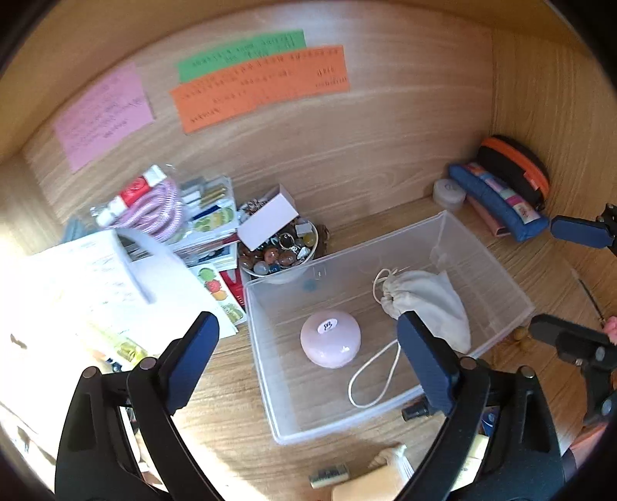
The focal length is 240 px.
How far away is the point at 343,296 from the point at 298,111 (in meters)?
0.235

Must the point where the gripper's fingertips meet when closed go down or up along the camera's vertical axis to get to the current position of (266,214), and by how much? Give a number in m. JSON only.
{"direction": "up", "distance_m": 0.073}

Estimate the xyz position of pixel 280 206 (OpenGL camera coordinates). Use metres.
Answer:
(-0.030, 0.046, -0.254)

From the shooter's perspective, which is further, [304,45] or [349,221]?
[349,221]

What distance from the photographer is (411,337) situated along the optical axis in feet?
0.302

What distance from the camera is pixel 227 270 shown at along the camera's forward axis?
0.791 feet

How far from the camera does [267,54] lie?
0.632ft

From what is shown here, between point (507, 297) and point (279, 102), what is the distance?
33.2cm

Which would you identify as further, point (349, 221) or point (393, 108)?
point (349, 221)

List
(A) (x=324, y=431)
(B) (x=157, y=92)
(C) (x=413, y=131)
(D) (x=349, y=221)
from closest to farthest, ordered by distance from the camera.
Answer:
1. (A) (x=324, y=431)
2. (B) (x=157, y=92)
3. (C) (x=413, y=131)
4. (D) (x=349, y=221)

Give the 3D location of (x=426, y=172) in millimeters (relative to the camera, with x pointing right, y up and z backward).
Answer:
(208, 134, -366)

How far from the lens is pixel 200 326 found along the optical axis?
9.3cm

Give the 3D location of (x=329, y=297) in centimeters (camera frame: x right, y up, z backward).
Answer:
(2.7, -6.0, -29.1)

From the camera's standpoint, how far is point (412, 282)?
0.725 feet

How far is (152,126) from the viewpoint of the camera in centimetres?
20.3

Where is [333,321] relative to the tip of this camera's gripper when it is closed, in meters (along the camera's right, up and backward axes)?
(0.023, -0.033, -0.081)

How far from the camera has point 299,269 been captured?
0.792 ft

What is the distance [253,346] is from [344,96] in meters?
0.298

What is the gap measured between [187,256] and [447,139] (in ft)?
1.406

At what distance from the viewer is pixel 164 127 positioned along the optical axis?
0.211m

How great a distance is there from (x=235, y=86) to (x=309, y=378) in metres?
0.328

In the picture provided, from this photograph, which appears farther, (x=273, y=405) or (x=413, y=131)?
(x=413, y=131)

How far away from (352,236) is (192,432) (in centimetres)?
35.3

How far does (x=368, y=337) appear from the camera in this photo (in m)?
0.244

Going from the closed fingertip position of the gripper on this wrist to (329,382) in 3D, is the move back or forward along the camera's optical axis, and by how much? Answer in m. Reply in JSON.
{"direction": "forward", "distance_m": 0.086}

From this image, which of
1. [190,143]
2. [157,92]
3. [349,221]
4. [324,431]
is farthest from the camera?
[349,221]

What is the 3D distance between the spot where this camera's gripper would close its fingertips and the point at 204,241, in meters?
0.127
